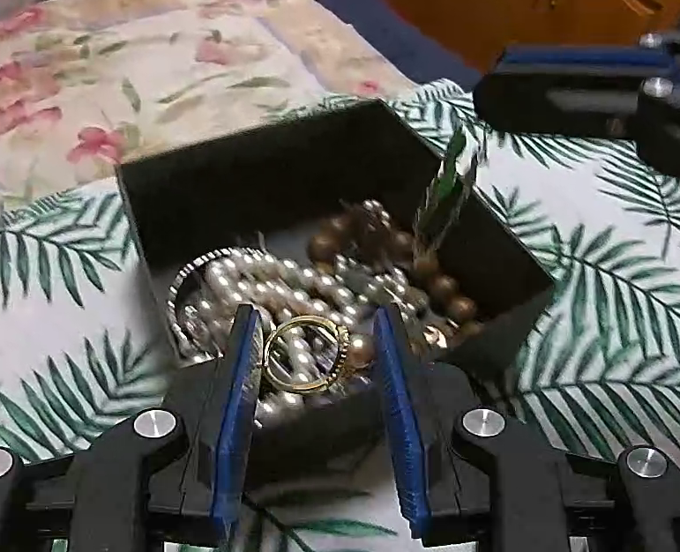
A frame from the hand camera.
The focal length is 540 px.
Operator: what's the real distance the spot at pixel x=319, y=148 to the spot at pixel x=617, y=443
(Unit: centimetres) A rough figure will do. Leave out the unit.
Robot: 19
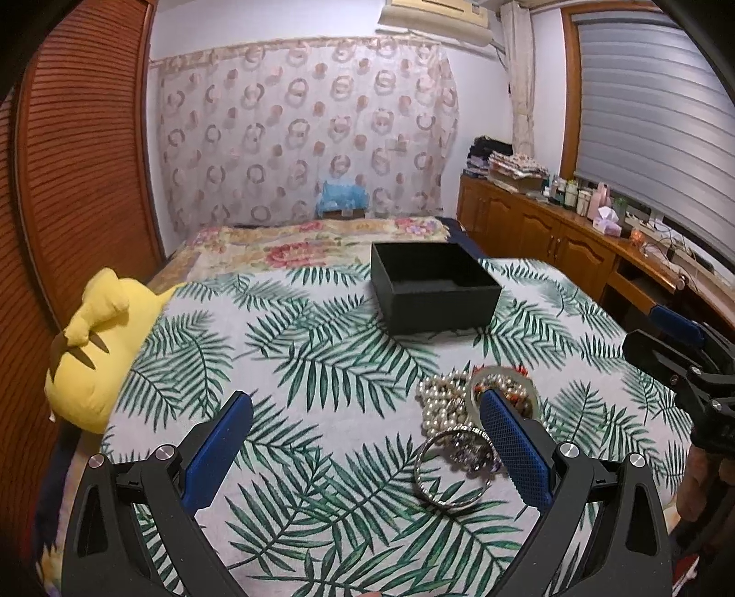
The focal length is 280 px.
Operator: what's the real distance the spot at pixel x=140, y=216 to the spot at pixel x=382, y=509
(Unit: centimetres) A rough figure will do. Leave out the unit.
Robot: 135
